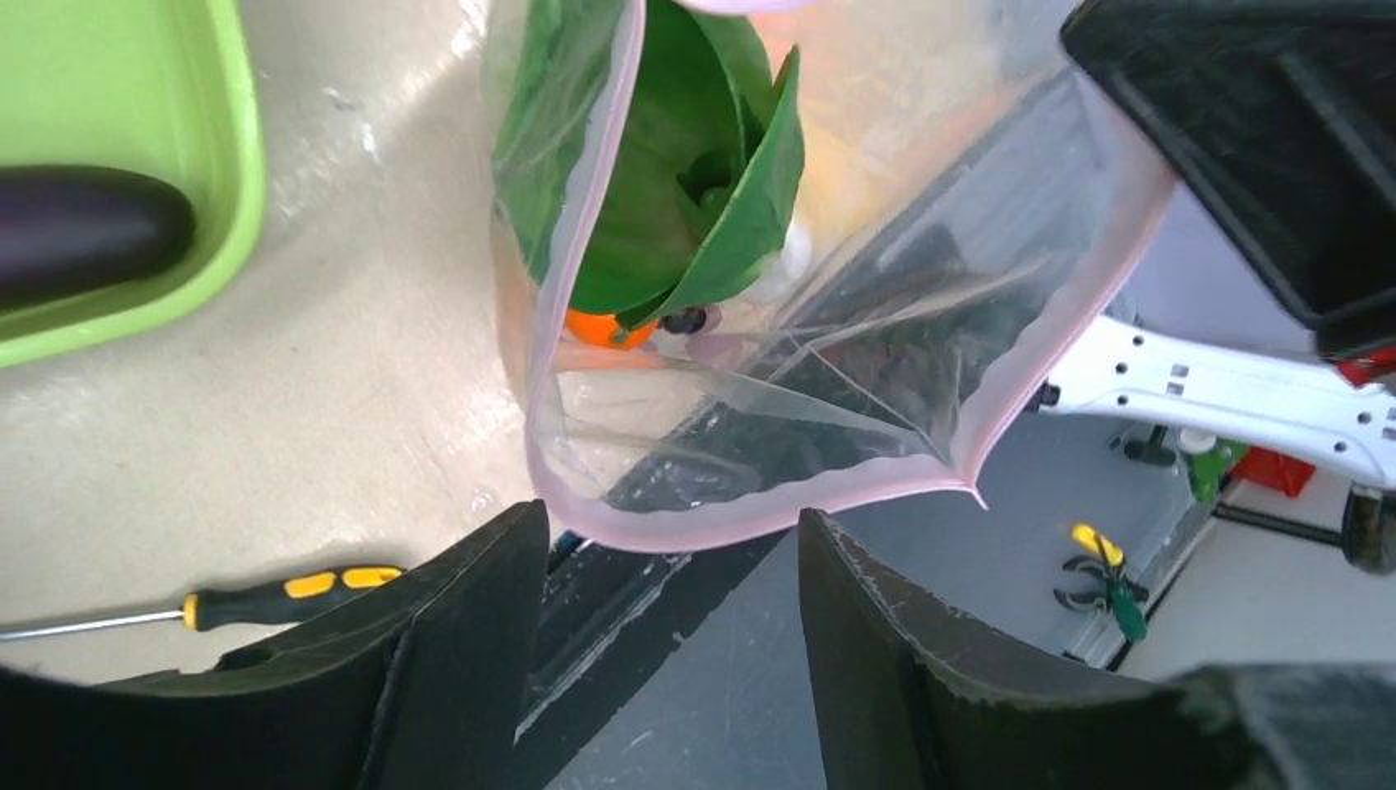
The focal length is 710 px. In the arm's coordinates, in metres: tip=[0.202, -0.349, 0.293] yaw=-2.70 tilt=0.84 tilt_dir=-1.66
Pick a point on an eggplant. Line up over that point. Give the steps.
Eggplant: at (94, 221)
Going straight down, the gripper lands at: (438, 378)
Error right in the picture ≈ -0.130 m
Error up in the picture ≈ 0.071 m
Picture right, in the arm's axes = (cos(yaw), sin(yaw)) = (cos(-2.70), sin(-2.70)) = (-0.904, -0.427)
Picture up, in the arm's axes = (-sin(yaw), cos(yaw)) = (0.427, -0.904)
Move = error right * picture right + error up * picture up = -0.130 * (-0.904, -0.427) + 0.071 * (0.427, -0.904) = (0.148, -0.009) m
Target = tip + move = (0.202, -0.349) + (0.148, -0.009) = (0.350, -0.358) m
Length of the move = sqrt(0.148^2 + (-0.009)^2) = 0.148 m
Lined up before the move (within 0.02 m)? 0.148 >= 0.02, so no
